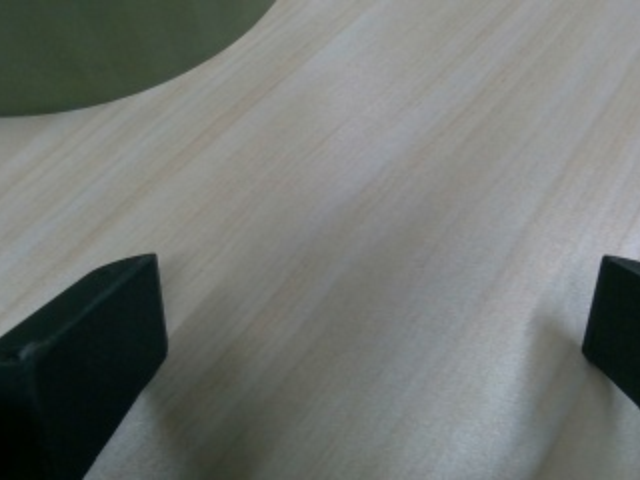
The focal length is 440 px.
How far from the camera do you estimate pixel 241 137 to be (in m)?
0.126

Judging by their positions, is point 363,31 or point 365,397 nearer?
point 365,397

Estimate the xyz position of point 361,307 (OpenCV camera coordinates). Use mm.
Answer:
(10, 16, 102)

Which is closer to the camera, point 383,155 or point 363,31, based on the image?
point 383,155

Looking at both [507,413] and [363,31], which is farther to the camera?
[363,31]

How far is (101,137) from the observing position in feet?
0.419

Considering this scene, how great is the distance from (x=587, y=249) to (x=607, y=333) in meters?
0.034

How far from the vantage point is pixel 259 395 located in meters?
0.094

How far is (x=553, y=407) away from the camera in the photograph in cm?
9.1

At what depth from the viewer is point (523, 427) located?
0.089 meters

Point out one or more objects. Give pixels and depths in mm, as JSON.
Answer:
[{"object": "green bin", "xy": [63, 51], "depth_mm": 116}]

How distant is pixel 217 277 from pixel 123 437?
0.039 metres

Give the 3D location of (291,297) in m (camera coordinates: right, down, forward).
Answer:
(-0.007, 0.014, 0.104)

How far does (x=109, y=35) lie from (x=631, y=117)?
0.150m

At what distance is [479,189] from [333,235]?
42 millimetres

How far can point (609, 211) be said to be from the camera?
0.112 metres

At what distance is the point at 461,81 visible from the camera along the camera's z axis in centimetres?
13.4

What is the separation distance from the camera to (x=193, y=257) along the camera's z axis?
11.0 cm
